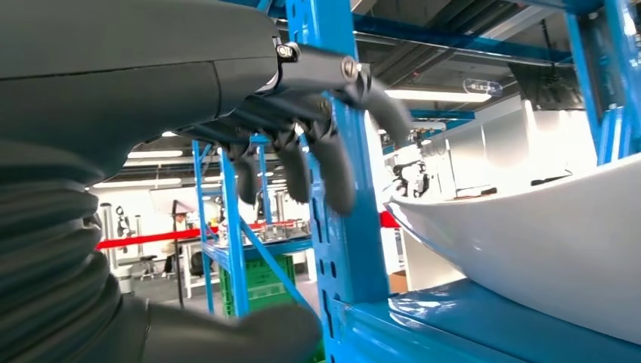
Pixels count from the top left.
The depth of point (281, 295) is 1.284 m.
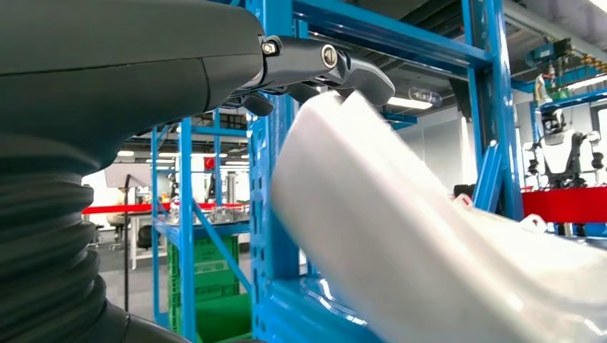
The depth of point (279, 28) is 0.255 m.
